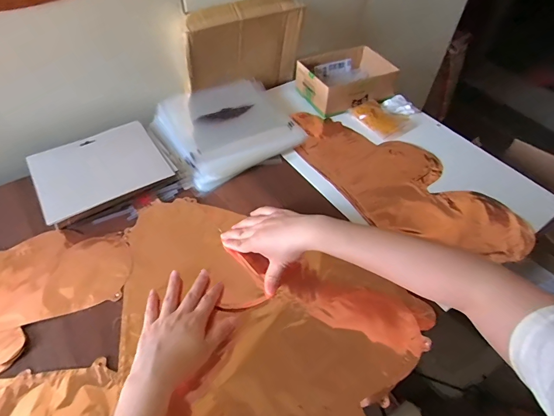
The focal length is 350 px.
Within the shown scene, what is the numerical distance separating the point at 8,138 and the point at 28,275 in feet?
0.82

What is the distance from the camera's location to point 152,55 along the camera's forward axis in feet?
2.14

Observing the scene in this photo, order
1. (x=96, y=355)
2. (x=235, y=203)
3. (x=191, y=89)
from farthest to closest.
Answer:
(x=191, y=89)
(x=235, y=203)
(x=96, y=355)

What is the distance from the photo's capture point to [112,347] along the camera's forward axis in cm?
42.8

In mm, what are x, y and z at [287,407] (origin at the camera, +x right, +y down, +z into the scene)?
(12, 226, 396)

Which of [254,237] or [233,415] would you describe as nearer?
[233,415]

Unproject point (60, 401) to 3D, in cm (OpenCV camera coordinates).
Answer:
(-24.1, 21.5, 38.8)

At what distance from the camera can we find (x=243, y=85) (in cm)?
74.3

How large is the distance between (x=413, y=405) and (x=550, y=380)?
1.472 ft

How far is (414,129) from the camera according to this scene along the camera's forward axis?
2.555ft

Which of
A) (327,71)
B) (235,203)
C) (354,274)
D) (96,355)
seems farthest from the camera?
(327,71)

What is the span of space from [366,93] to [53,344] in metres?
0.71

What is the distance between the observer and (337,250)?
0.43 m

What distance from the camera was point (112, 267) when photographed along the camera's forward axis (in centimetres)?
50.6

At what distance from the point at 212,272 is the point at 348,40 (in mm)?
818

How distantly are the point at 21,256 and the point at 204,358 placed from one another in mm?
318

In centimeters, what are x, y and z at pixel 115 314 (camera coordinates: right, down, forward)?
(-21.2, 14.0, 45.7)

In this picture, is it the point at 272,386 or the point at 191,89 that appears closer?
the point at 272,386

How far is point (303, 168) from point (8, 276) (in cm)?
48.2

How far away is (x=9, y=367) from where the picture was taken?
0.41m

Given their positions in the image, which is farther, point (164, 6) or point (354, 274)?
point (164, 6)

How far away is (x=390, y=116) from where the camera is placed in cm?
75.7

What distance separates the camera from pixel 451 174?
2.572 feet
